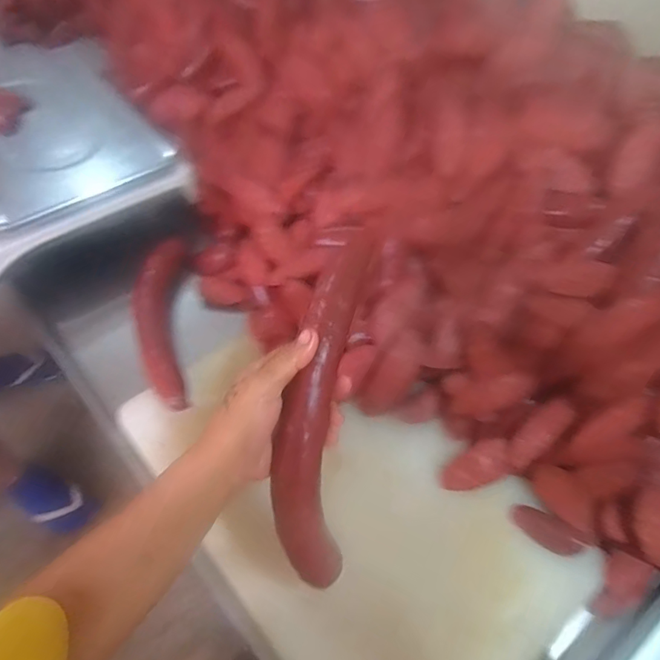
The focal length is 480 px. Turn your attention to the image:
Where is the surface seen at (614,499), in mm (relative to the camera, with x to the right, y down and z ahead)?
(270, 164, 434)

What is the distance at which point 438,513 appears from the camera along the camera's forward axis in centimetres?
45.3

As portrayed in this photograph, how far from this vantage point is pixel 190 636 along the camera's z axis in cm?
48.8

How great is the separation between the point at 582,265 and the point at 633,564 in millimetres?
289

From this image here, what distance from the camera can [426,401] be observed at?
0.510m

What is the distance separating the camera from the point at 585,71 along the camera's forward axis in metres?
0.577

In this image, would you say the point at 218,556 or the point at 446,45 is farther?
the point at 446,45

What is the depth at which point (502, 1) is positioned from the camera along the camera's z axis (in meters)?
0.613

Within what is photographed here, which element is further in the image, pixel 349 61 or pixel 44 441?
pixel 44 441

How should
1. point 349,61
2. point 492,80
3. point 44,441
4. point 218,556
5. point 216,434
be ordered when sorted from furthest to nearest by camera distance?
point 44,441
point 349,61
point 492,80
point 218,556
point 216,434

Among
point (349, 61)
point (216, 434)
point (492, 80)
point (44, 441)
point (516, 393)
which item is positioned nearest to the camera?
point (216, 434)

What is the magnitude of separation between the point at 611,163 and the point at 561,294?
153mm

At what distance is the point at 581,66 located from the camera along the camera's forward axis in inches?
22.90

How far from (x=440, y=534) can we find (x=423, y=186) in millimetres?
371

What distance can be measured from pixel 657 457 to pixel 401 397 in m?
0.241

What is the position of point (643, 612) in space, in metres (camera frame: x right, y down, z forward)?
(0.292, 0.265, 0.410)

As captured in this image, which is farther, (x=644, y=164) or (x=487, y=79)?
(x=487, y=79)

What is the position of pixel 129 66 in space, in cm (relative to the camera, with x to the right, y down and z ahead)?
(-32.8, -41.5, 85.5)

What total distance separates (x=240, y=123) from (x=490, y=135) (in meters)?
0.316

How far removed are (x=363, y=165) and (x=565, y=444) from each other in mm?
383

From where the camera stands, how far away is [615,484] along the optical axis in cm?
43.7

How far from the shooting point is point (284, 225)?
0.625 m

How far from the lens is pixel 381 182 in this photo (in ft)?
1.926
